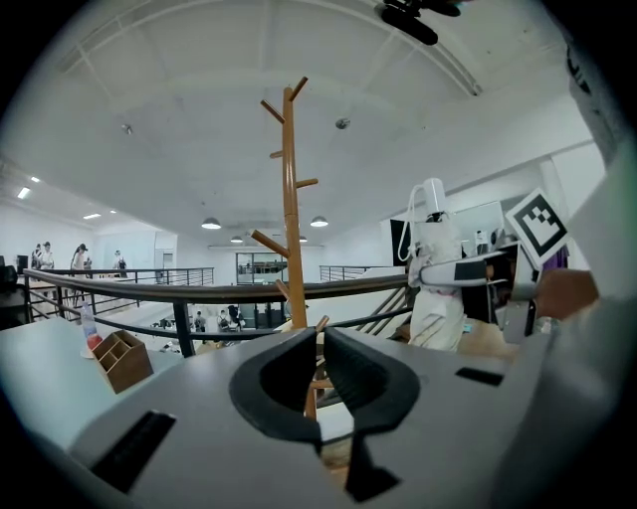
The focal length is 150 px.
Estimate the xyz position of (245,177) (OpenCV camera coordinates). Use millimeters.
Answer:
(-1860, -1982, 3393)

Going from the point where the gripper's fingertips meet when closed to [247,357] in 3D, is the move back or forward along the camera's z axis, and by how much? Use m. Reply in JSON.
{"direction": "back", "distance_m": 0.054}

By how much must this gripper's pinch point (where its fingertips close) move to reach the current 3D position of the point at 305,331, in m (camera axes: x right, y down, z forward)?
(-0.017, -0.002, -0.016)

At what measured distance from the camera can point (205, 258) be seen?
5870 millimetres

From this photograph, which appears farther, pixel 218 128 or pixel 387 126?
pixel 387 126

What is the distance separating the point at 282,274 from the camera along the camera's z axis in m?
7.142

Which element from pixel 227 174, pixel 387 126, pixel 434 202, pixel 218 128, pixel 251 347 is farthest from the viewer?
pixel 227 174

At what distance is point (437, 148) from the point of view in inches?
79.92

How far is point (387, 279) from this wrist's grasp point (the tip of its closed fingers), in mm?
837

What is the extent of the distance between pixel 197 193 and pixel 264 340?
16.629 ft

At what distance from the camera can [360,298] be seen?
247.7 centimetres

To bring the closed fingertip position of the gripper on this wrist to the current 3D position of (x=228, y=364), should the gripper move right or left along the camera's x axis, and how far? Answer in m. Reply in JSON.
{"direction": "left", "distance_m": 0.045}

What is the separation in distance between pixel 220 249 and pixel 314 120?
21.075 ft

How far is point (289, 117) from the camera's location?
0.358m

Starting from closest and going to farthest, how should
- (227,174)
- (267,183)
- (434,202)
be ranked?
(434,202)
(227,174)
(267,183)

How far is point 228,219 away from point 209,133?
3509 millimetres

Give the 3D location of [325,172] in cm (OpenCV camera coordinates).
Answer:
(20.3, -209.2, 354.2)

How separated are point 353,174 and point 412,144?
161.7cm

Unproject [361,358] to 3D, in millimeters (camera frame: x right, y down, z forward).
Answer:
(22, 51, 64)

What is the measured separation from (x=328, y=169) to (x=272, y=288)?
364.2cm

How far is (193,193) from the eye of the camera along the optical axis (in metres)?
3.357

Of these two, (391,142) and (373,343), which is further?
(391,142)

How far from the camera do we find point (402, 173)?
2862 mm

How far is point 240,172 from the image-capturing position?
320.1cm

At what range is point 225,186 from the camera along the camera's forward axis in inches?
138.29

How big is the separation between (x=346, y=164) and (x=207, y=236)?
617.8cm

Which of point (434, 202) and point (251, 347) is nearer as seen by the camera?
point (251, 347)
